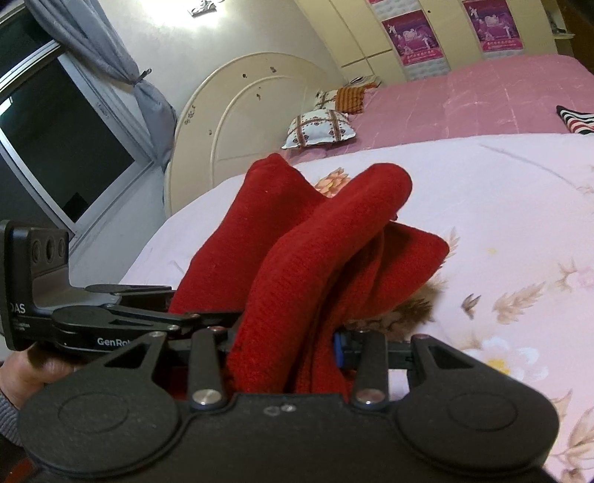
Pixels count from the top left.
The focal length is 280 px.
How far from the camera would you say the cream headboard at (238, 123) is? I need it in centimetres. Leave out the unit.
143.2
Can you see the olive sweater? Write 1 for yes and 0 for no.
0
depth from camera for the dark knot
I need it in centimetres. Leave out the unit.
not visible
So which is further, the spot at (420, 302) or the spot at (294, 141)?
spot at (294, 141)
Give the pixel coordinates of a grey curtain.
(104, 67)
